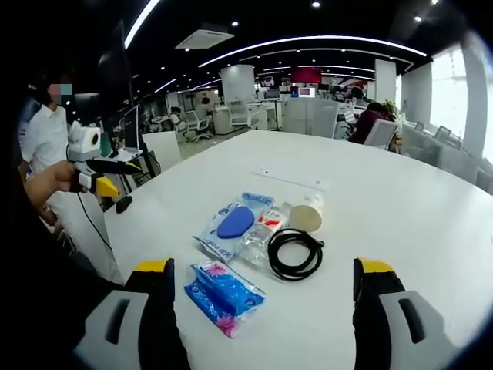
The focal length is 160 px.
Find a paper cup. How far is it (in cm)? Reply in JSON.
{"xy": [305, 213], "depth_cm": 35.8}
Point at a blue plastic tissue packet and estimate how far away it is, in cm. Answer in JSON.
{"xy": [219, 238], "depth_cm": 37.9}
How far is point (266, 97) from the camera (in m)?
3.730
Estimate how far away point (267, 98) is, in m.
3.731
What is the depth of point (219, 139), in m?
4.037
